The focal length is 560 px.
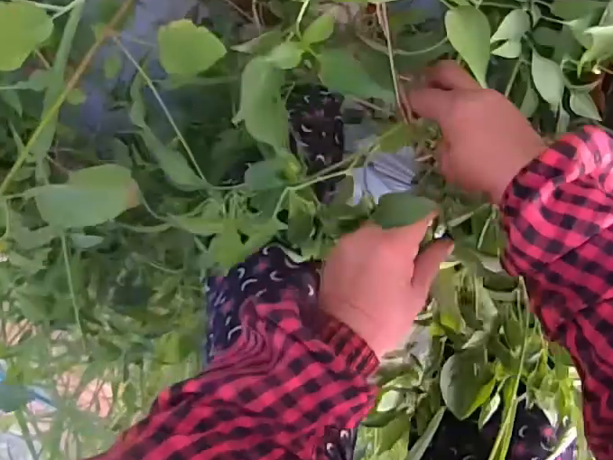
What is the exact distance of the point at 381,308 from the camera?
345mm

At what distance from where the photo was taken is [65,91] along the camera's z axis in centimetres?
38.1

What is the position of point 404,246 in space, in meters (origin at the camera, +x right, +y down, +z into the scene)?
(0.062, 0.011, 0.347)

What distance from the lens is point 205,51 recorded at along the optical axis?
1.332ft

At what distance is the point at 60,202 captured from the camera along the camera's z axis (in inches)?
12.75

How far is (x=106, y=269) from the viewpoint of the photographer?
28.75 inches

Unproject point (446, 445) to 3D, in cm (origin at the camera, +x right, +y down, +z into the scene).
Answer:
(13.3, 20.6, 49.1)

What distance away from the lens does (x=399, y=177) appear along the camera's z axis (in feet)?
2.649

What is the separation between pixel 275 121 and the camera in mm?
474

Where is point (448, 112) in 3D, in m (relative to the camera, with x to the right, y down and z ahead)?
(0.098, -0.080, 0.368)

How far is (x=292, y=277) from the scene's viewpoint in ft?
1.472

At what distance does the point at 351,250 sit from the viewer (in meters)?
0.354
